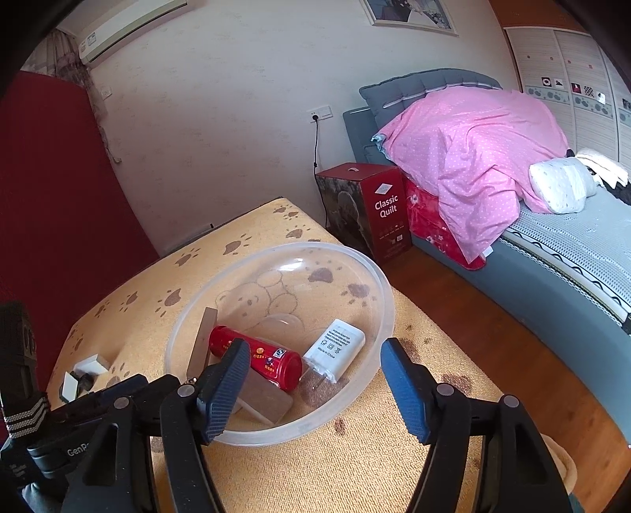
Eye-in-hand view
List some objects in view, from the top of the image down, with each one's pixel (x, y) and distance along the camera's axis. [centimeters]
pink blanket: [473, 149]; 70.4 cm
red cardboard box: [365, 205]; 117.0 cm
clear plastic bowl: [287, 295]; 27.5 cm
brown wooden block: [200, 352]; 19.6 cm
white power adapter: [331, 354]; 17.1 cm
red cylindrical container: [282, 367]; 16.4 cm
brown wooden block: [263, 399]; 15.2 cm

